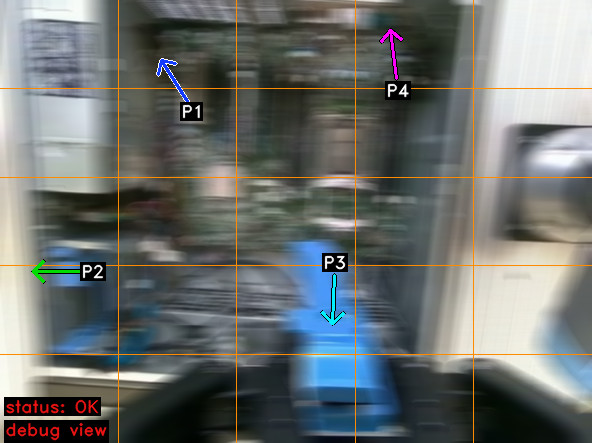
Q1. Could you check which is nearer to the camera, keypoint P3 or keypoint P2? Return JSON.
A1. {"estimate": "keypoint P3"}

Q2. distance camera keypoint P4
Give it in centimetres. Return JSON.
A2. {"estimate_cm": 44.5}

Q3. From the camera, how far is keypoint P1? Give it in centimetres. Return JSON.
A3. {"estimate_cm": 44.3}

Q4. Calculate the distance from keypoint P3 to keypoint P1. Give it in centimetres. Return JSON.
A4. {"estimate_cm": 42.7}

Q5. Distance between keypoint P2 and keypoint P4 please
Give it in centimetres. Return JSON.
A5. {"estimate_cm": 47.9}

